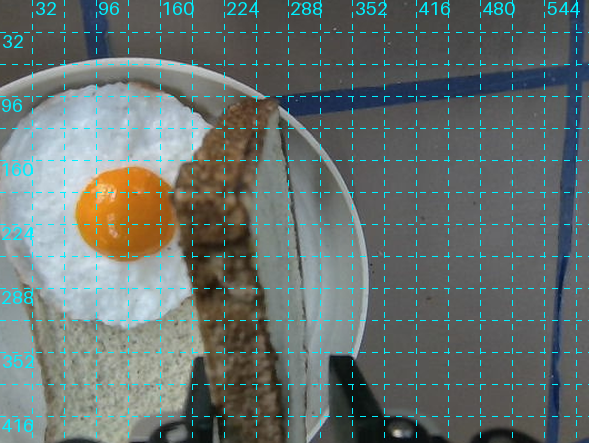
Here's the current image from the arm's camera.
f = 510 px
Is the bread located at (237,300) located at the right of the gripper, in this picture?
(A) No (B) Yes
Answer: A
